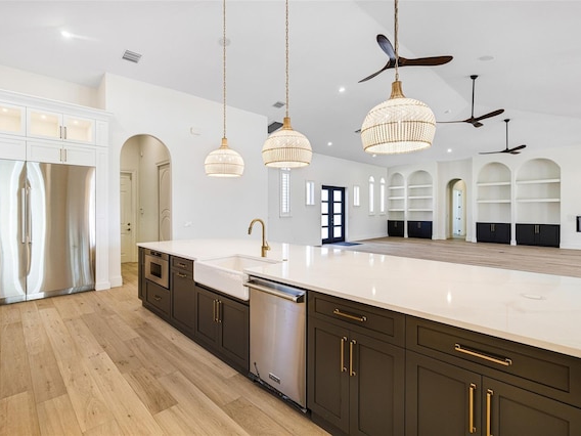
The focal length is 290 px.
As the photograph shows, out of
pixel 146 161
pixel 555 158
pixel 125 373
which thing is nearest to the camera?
pixel 125 373

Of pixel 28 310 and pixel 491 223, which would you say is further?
pixel 491 223

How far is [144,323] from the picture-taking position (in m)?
3.24

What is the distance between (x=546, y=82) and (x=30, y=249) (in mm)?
8434

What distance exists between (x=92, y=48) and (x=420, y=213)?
12.5 metres

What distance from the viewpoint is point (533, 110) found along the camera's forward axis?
6905 millimetres

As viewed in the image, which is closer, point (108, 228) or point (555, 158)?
point (108, 228)

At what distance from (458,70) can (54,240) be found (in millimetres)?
7006

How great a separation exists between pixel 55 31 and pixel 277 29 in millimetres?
2883

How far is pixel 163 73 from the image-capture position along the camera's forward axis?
189 inches

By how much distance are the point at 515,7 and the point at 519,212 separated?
9.61 m

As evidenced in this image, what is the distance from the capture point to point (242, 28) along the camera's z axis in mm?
3930

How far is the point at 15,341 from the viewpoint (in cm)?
273

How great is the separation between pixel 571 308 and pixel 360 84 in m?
5.42

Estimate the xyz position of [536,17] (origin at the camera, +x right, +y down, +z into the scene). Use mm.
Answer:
(2655, -2167, 3303)

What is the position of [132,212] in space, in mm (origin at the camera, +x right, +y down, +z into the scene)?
(-3928, -141, 7051)

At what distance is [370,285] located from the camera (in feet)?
5.73

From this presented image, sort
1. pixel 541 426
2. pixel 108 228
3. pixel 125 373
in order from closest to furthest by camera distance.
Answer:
pixel 541 426 → pixel 125 373 → pixel 108 228

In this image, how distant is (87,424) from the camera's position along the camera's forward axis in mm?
1716

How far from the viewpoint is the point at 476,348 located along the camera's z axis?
3.93 ft

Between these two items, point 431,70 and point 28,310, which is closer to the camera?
point 28,310

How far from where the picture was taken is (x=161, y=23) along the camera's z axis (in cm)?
371

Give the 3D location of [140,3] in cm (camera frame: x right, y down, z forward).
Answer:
(-176, -251, 333)
